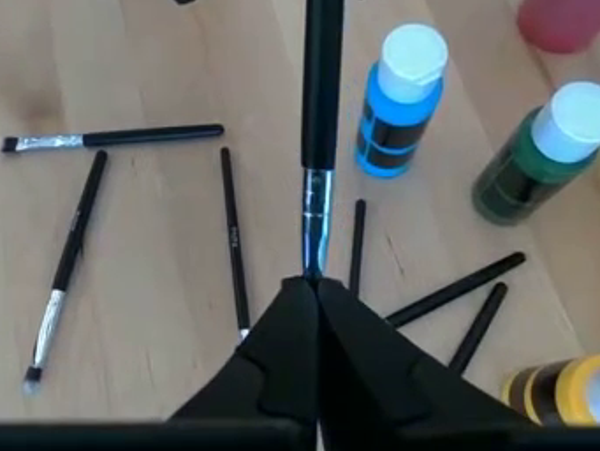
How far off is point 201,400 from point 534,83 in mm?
336

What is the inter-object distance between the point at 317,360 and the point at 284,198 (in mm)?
247

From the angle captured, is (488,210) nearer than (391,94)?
No

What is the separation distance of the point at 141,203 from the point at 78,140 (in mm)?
56

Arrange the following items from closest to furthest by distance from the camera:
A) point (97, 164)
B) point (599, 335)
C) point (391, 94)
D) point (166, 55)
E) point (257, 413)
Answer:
point (257, 413)
point (391, 94)
point (599, 335)
point (97, 164)
point (166, 55)

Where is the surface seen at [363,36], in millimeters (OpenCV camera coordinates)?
(39, -118, 355)

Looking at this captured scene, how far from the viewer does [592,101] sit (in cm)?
23.0

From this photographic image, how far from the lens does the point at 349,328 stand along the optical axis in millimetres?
84

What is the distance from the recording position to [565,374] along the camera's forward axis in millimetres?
231

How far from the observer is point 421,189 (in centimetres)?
32.5

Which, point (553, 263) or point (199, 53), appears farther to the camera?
point (199, 53)

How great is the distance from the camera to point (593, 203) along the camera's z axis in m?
0.32

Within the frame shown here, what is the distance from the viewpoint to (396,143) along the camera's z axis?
0.28 meters

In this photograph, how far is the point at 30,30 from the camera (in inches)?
13.99

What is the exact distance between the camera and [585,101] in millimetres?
230

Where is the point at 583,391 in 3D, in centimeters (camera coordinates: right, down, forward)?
(10.4, 6.1, 21.8)

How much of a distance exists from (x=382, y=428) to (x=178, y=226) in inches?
10.42

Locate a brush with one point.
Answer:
(319, 88)
